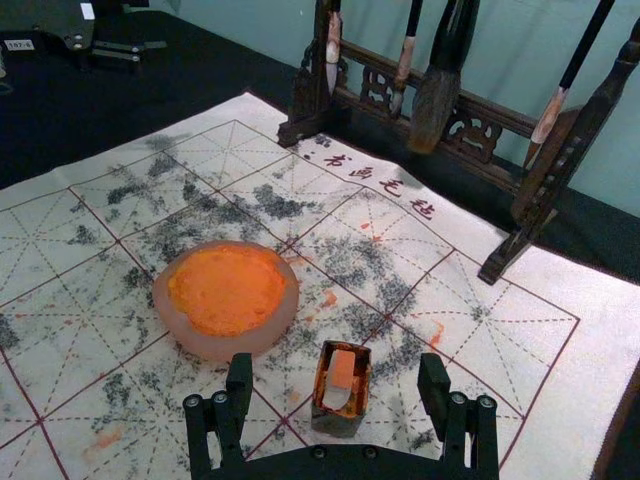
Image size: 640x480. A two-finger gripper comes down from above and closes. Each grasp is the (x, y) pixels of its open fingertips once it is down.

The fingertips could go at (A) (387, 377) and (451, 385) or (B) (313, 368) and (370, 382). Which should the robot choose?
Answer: B

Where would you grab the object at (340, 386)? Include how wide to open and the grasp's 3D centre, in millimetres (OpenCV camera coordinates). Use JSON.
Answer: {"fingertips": [[309, 368], [371, 379]], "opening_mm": 32, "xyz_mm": [12, 68, 200]}

